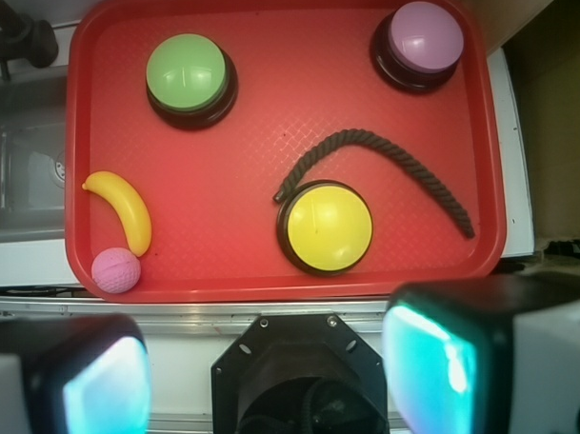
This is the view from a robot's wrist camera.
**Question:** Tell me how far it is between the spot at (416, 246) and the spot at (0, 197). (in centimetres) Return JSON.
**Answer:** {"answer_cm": 42.7}

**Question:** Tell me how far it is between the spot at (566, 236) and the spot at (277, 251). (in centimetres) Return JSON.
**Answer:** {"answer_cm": 27.9}

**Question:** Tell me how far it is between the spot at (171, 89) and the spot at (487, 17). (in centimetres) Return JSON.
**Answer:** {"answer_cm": 31.6}

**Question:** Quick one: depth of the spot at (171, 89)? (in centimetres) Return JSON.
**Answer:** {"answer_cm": 26.8}

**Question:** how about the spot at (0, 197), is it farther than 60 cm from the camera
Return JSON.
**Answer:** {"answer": false}

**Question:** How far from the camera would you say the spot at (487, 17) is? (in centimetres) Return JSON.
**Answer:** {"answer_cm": 30.2}

